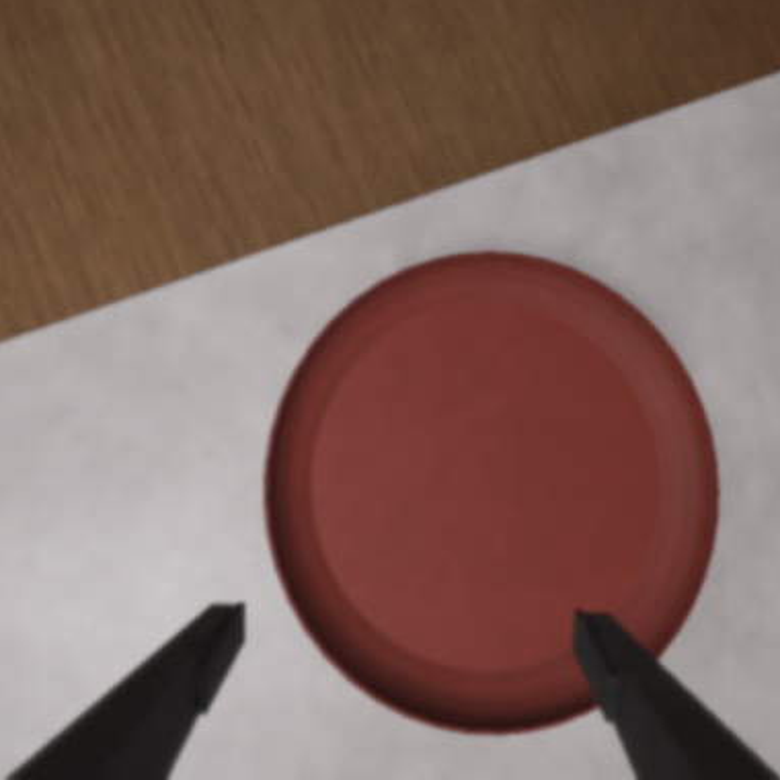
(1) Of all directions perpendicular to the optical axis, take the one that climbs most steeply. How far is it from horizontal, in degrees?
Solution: Roughly 10 degrees.
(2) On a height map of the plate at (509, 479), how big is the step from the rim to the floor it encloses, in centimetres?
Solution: Roughly 2.0 centimetres.
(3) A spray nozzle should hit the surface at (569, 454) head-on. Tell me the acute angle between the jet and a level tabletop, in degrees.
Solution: Roughly 90 degrees.
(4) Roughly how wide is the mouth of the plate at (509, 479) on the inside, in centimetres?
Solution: Roughly 23.5 centimetres.
